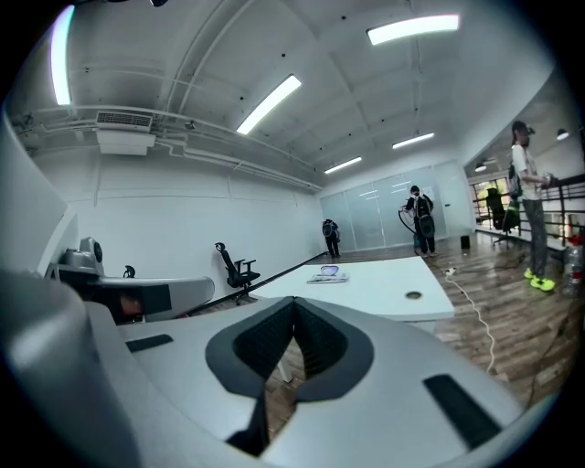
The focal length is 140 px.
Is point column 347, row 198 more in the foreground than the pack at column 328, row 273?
no

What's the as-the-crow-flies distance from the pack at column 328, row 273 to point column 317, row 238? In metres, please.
About 4.46m, straight-line.

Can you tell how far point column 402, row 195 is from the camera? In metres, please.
I'd estimate 3.61m.

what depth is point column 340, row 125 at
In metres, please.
About 3.08m.

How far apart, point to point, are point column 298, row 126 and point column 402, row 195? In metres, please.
My estimate is 3.70m.

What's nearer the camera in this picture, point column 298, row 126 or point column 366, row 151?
Pretty sure it's point column 298, row 126.

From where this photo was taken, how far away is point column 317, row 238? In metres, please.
Around 5.09m.

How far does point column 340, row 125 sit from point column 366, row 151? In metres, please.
~1.71m

